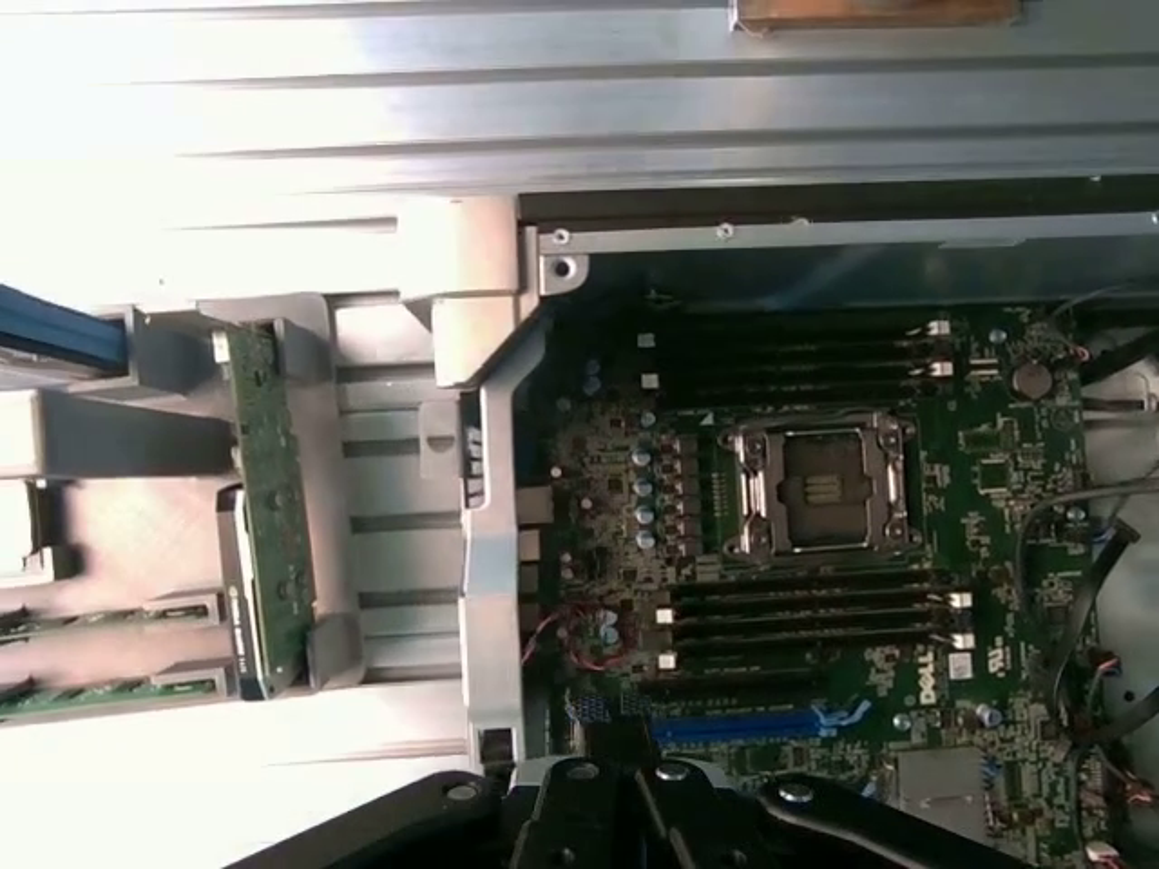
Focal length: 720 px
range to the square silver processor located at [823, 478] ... 363 mm
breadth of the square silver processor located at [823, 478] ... 85 mm
